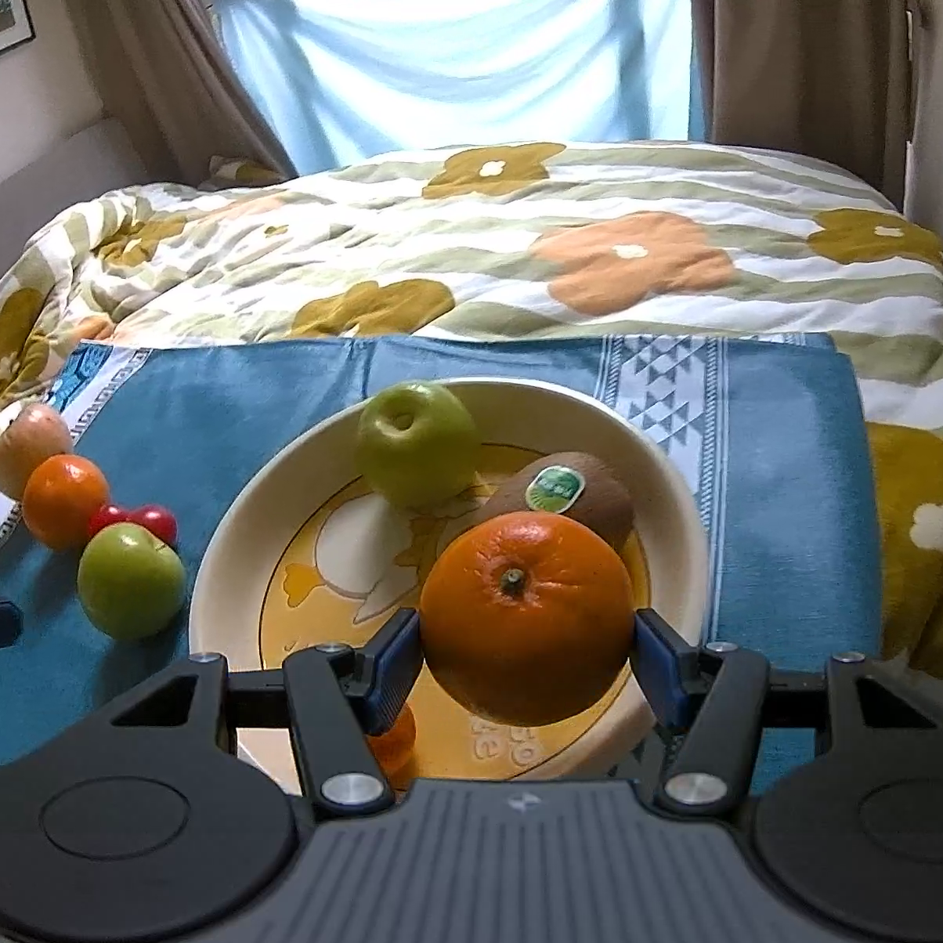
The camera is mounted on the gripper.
Prompt: Applying a synthetic depth-of-field filter focused right near the lens, which would lose less detail, the kiwi or the tangerine seen at <524, 606>?
A. the kiwi
B. the tangerine
Response: B. the tangerine

Prompt: Suppose this photo were printed on window glass so it reads correctly from indoors. Seen from outdoors, is the kiwi to the left or right of the green apple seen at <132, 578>?
A. left
B. right
Response: A. left

Prompt: To nest the tangerine seen at <524, 606> onto the green apple, which horizontal direction must the tangerine seen at <524, 606> move as the camera sees it: right or left?
A. right
B. left
Response: B. left

Prompt: If the hand sits mid-frame, which side of it, left or right, has more room to spare because of the blue cloth seen at <764, 432>?
A. right
B. left
Response: B. left

